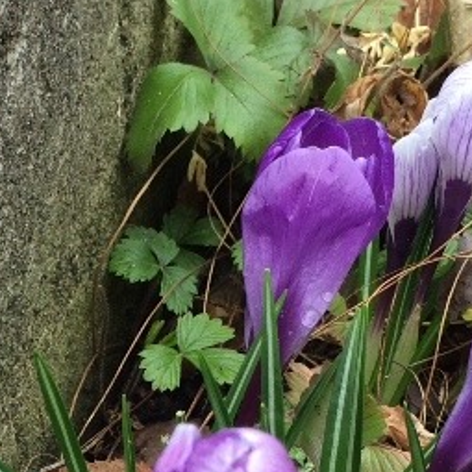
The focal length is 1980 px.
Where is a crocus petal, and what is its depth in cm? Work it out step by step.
Pixel: (304, 237)
Endpoints: (284, 361), (330, 149)
Size in pixels = √((330 - 284)² + (361 - 149)²) = 217 px
Real size ≈ 4.5 cm
Depth = focal length · real size / size in pixels = 1980 · 4.5 / 217 = 41.1 cm
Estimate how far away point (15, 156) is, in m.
0.471
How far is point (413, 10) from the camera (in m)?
0.640
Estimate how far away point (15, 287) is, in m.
0.488
